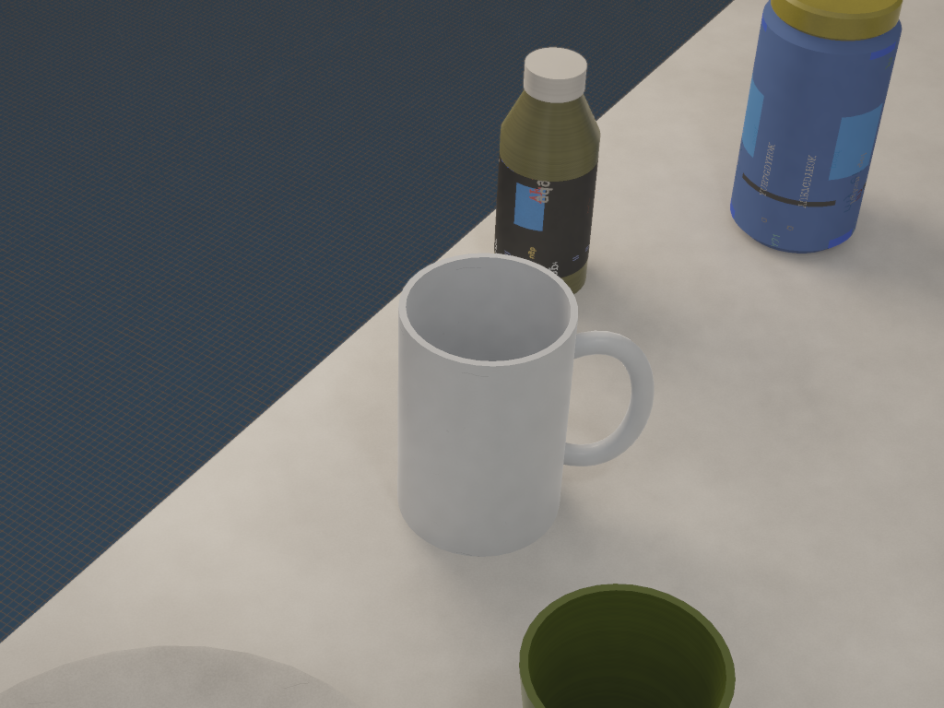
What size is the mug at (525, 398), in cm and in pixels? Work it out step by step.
Actual size: about 12.6 cm
Edge pixels: (524, 547), (526, 260)
Size in the image = sqrt((526 - 524)^2 + (547 - 260)^2) = 287 px
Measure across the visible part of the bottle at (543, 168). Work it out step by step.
Actual size: about 4.9 cm
Edge pixels: (499, 164), (596, 173)
Size in the image = sqrt((596 - 499)^2 + (173 - 164)^2) = 97 px
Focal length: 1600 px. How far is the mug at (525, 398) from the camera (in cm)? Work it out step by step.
Depth = focal length * actual size / size in the image = 1600 * 12.6 / 287 = 70.2 cm
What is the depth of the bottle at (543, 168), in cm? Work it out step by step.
Depth = focal length * actual size / size in the image = 1600 * 4.9 / 97 = 80.8 cm
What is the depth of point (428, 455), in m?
0.669
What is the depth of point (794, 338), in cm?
81.9
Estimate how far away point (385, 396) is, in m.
0.775
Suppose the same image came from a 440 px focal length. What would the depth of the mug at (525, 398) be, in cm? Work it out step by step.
Depth = focal length * actual size / size in the image = 440 * 12.6 / 287 = 19.3 cm
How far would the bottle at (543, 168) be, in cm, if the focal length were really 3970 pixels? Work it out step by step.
Depth = focal length * actual size / size in the image = 3970 * 4.9 / 97 = 200.5 cm
